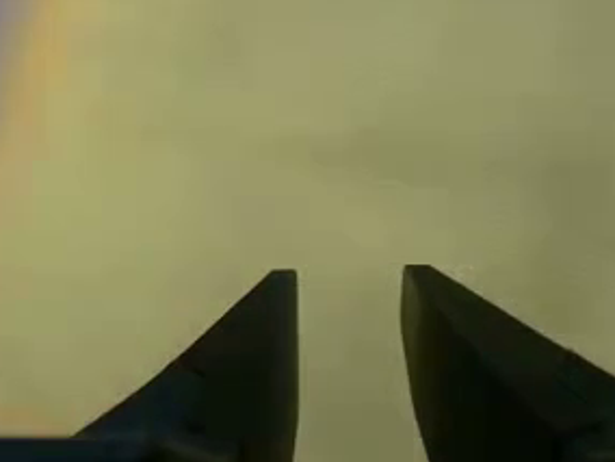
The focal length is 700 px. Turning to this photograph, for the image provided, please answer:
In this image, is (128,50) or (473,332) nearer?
(473,332)

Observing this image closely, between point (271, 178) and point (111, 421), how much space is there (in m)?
0.089

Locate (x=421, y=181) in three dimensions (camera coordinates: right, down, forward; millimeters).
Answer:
(23, -10, 142)

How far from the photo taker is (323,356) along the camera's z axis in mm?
142

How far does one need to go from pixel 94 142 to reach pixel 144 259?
29 mm

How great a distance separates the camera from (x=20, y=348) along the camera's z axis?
152mm

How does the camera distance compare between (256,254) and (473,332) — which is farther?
(256,254)

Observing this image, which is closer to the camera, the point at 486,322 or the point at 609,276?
the point at 486,322

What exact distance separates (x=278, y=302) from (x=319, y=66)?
0.233 feet

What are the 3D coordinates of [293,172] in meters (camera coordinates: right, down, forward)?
(-0.003, -0.012, 0.146)

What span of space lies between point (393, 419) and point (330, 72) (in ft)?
0.233

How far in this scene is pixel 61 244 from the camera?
0.500 feet

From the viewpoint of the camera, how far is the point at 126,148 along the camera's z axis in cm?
15.2

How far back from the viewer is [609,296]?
0.443ft

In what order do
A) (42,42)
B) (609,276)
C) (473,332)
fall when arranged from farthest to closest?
(42,42) → (609,276) → (473,332)

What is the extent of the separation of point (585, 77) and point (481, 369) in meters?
0.087

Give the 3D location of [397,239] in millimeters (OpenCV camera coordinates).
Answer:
(18, 1, 142)

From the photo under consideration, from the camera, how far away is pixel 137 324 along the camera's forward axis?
14.8cm

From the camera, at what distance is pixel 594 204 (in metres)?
0.137

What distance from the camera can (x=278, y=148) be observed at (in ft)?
0.482

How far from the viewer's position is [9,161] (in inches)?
6.15

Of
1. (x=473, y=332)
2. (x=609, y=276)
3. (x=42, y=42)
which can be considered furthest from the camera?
(x=42, y=42)
